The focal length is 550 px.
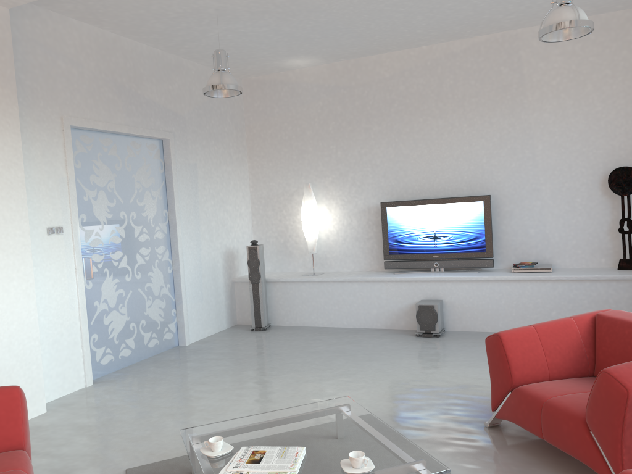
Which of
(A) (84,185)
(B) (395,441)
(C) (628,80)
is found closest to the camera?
(B) (395,441)

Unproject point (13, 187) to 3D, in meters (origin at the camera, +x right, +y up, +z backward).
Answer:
(-2.41, 0.39, -4.36)

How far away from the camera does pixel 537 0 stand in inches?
219

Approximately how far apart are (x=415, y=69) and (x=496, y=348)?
14.9 ft

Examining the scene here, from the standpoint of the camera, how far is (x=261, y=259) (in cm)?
715

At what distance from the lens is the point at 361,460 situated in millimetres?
2581

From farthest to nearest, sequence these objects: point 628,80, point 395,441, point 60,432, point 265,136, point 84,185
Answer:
point 265,136, point 628,80, point 84,185, point 60,432, point 395,441

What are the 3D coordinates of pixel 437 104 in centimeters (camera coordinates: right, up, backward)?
(153, 167, -691)

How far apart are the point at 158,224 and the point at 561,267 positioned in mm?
4763

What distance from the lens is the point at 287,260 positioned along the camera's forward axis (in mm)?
7931

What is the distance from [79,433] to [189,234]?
308cm

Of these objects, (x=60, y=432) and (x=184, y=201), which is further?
(x=184, y=201)

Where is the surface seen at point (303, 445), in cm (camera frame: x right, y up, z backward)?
(-6, -111, -291)

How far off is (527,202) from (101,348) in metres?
5.05

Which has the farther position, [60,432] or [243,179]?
[243,179]

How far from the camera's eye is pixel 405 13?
5694 mm

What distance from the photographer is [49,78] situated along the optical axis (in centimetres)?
495

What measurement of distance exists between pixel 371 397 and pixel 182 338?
299cm

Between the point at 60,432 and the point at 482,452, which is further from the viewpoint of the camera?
the point at 60,432

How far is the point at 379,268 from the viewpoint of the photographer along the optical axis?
7384mm

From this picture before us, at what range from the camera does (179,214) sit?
21.5ft

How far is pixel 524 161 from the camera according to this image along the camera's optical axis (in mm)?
6553

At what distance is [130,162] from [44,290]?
1.77m
